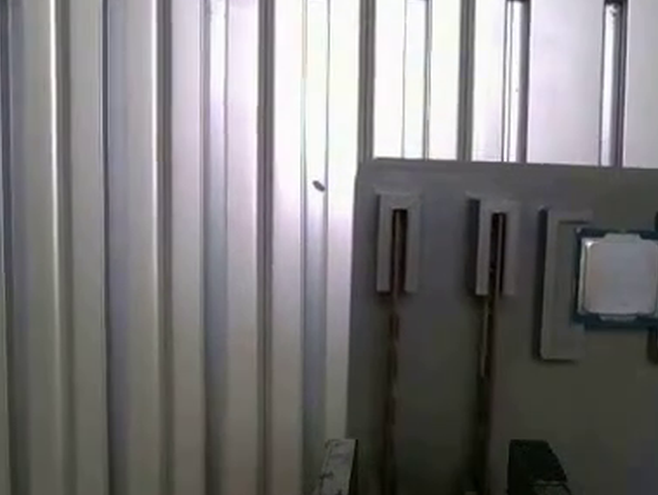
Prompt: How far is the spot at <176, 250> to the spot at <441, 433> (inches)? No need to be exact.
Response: 5in

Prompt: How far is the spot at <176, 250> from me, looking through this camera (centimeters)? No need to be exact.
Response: 28cm

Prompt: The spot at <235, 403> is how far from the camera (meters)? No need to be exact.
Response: 0.28m

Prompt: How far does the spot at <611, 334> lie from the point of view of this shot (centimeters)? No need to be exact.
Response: 27cm

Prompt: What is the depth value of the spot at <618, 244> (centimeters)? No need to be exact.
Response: 25cm

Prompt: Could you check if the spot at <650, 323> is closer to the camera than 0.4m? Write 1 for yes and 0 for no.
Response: 1

